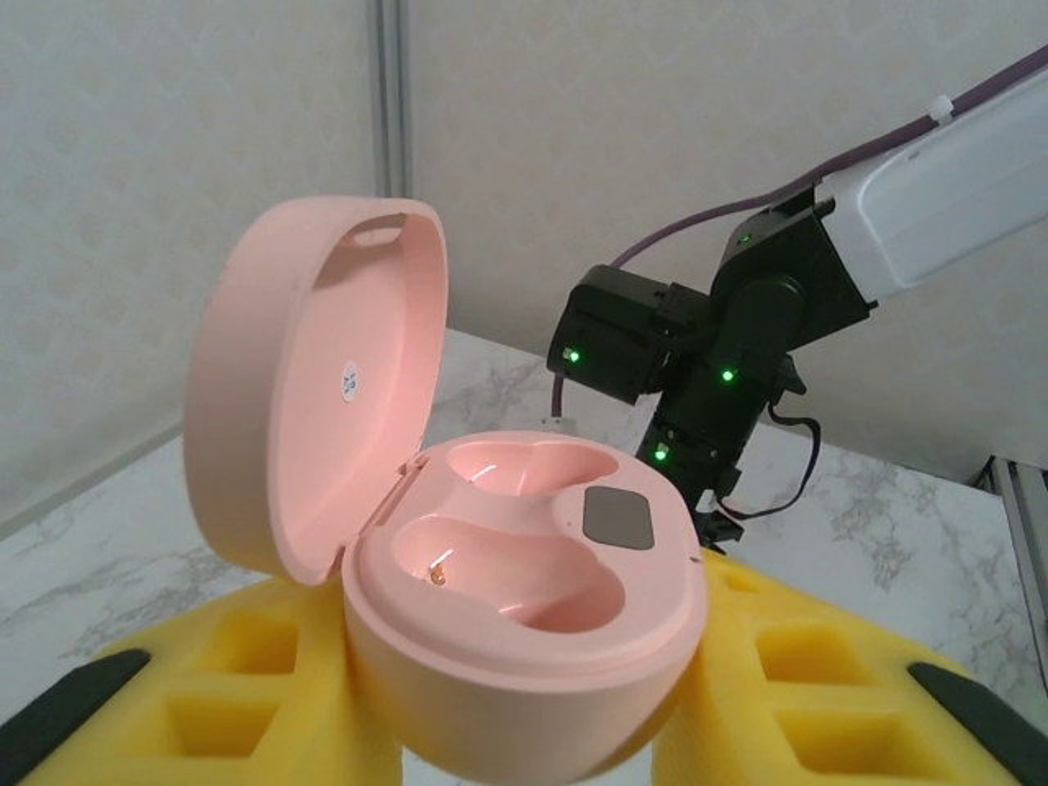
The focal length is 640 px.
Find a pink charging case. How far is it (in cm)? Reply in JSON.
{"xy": [518, 569], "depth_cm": 8.0}
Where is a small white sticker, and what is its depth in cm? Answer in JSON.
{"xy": [351, 377], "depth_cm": 10.2}
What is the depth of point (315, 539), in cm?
8.2
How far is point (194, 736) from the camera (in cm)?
6.1
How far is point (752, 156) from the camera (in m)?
0.622
